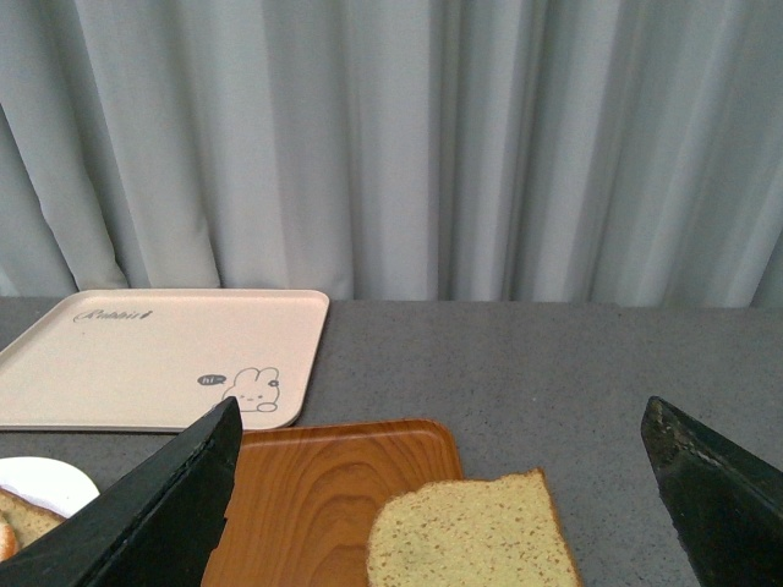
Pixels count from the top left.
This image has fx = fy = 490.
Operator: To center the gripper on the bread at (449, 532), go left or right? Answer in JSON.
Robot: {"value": "right"}
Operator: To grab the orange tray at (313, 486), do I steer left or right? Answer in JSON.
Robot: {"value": "left"}
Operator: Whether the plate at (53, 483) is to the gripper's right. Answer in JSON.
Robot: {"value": false}
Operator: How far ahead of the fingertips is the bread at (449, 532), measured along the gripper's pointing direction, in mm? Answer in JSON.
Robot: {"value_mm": 147}
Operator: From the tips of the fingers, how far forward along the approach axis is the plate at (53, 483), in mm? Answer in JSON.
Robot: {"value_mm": 194}
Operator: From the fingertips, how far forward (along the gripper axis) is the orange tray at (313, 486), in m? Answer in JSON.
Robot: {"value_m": 0.211}
